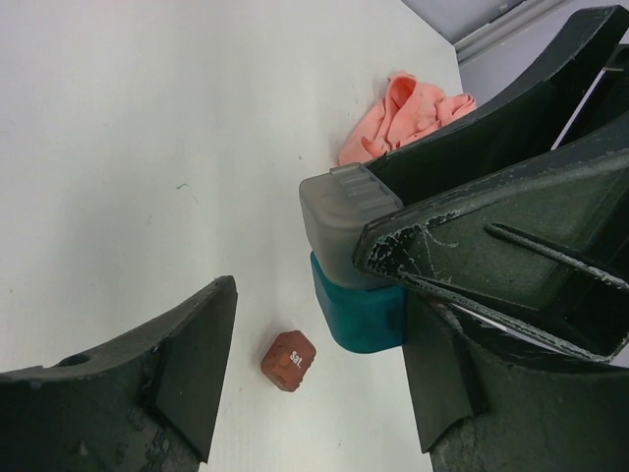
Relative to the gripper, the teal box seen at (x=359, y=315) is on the right.
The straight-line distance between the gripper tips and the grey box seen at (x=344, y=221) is 0.050 m.
